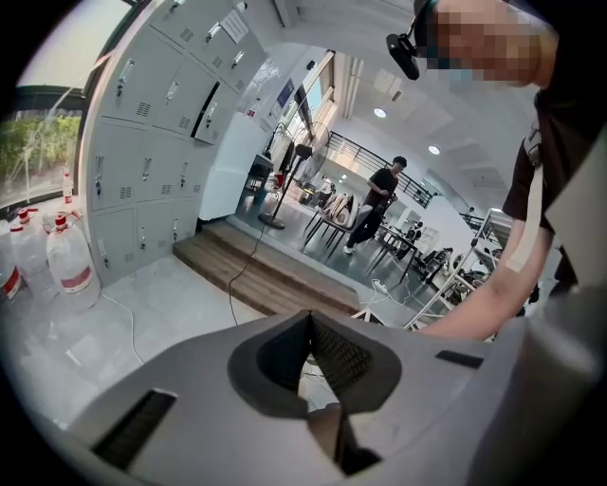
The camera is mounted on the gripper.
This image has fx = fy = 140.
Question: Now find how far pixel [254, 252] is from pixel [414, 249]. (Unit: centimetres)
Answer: 258 cm.

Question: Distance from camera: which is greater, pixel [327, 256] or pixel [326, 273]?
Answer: Pixel [327, 256].

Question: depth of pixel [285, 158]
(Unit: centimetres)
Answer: 281 cm.

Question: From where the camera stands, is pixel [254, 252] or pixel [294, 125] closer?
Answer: Pixel [254, 252].

